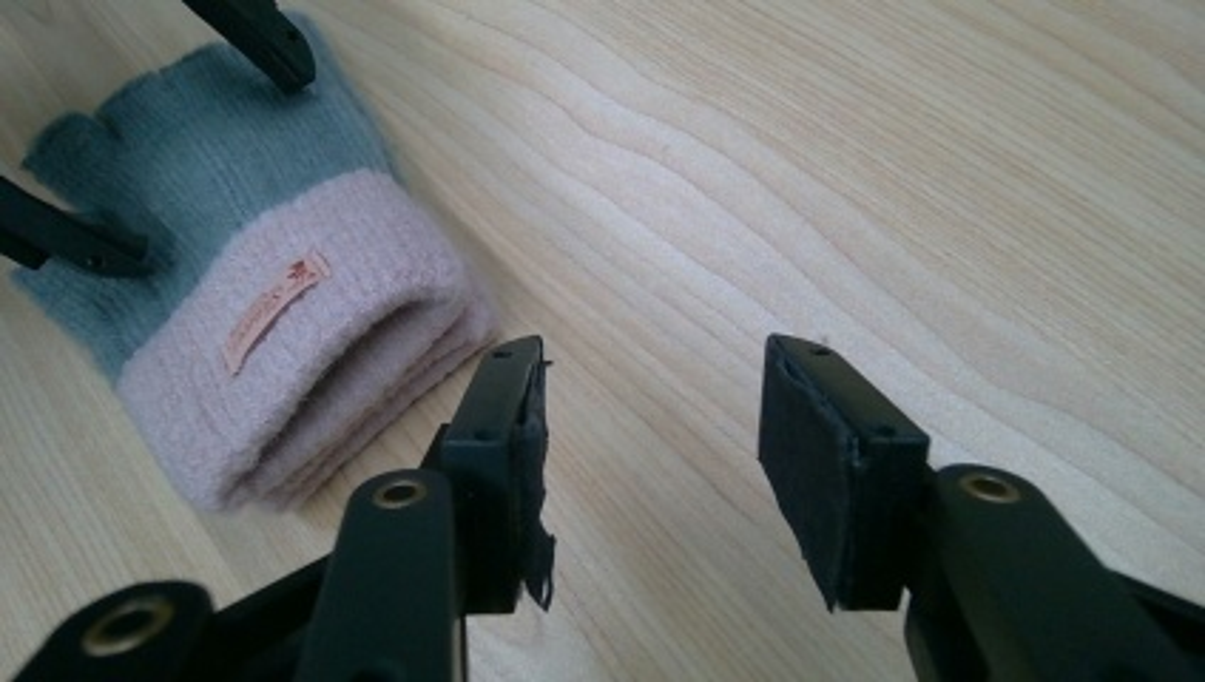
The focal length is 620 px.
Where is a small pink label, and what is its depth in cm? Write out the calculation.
Pixel: (308, 271)
Endpoints: (226, 356), (323, 256)
Size in pixels = sqrt((323 - 226)**2 + (356 - 256)**2) = 139 px
True size ~ 3.1 cm
Distance from the camera = focal length * true size / size in pixels = 620 * 3.1 / 139 = 13.8 cm
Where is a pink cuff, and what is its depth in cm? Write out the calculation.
Pixel: (254, 433)
Endpoints: (159, 462), (433, 227)
Size in pixels = sqrt((433 - 159)**2 + (462 - 227)**2) = 361 px
True size ~ 8.0 cm
Distance from the camera = focal length * true size / size in pixels = 620 * 8.0 / 361 = 13.7 cm
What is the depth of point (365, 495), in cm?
6.6
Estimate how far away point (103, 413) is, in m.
0.18
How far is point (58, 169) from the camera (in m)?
0.19
